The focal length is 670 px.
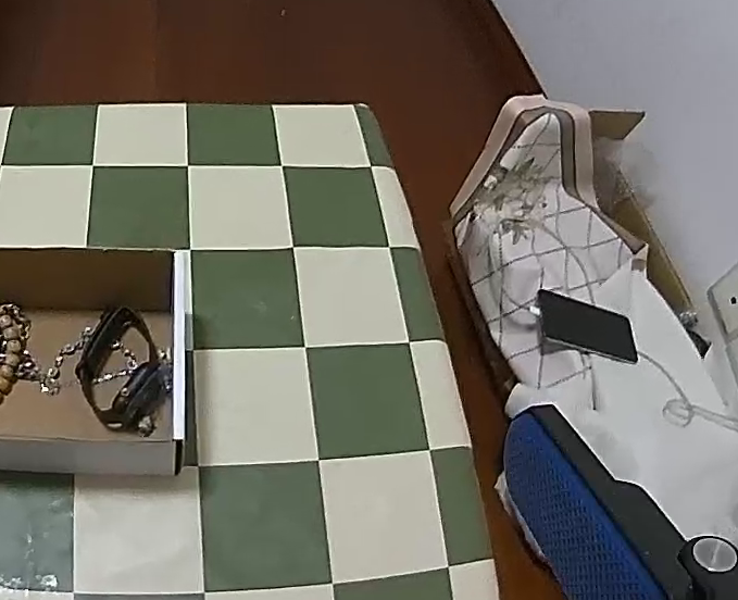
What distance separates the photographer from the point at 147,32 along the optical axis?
121.4cm

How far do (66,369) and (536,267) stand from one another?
2.051 ft

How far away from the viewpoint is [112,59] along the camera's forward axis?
3.784 ft

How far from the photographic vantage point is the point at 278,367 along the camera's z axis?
1.464ft

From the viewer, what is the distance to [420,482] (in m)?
0.431

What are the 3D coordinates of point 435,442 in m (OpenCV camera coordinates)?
(0.047, 0.097, 0.448)

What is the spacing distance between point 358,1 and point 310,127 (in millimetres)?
1013

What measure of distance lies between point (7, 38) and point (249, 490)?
115.3 cm

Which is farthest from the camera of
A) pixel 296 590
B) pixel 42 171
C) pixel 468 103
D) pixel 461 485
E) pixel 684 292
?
pixel 468 103

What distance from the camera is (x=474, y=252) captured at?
89.7cm

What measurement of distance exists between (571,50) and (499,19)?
11.50 inches

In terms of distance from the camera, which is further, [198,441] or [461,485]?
[461,485]

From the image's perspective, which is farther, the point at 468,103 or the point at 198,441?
the point at 468,103

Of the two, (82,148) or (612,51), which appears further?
(612,51)

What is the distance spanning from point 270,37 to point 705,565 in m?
1.360

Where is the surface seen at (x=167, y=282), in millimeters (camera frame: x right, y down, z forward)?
(-127, -10, 412)

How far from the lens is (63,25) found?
1.172 m

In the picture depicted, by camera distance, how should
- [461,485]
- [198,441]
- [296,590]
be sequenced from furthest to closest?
1. [461,485]
2. [198,441]
3. [296,590]

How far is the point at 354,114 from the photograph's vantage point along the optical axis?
585 millimetres

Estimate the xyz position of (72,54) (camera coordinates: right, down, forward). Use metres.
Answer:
(-0.563, -0.471, 1.139)

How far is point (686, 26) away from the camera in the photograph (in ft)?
2.846

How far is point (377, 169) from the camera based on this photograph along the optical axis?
558mm

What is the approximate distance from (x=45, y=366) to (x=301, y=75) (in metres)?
0.983
